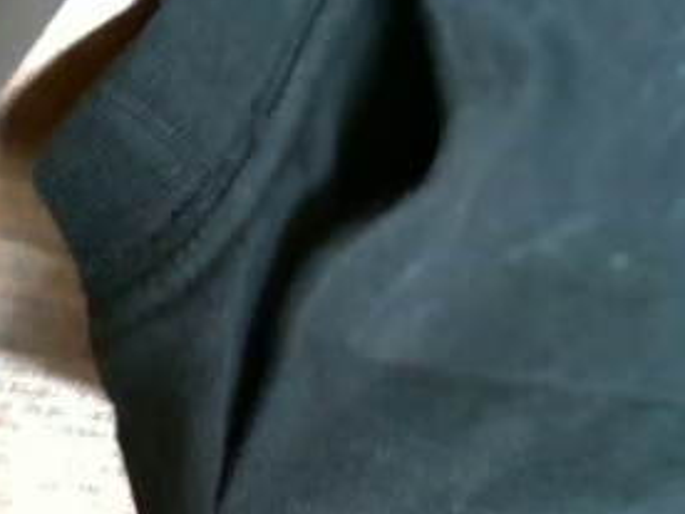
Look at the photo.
When the surface at x=229, y=430 and the surface at x=683, y=175 are compared by distance to the camera, the closer is the surface at x=229, y=430.
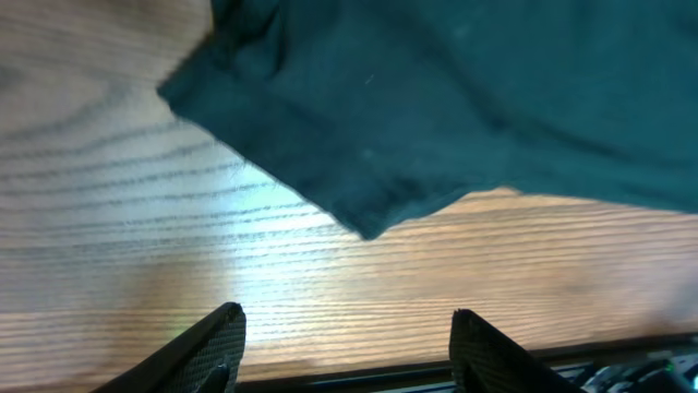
When the surface at x=252, y=185 and the surface at x=537, y=349 are compared by distance to the camera, the closer is the surface at x=252, y=185.
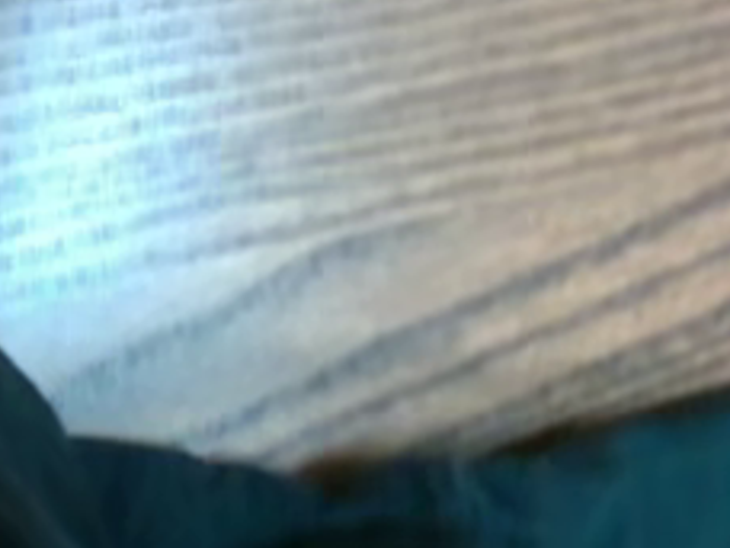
When the surface at x=81, y=174 and the surface at x=440, y=110 are compared by distance to the camera, the closer is the surface at x=81, y=174.
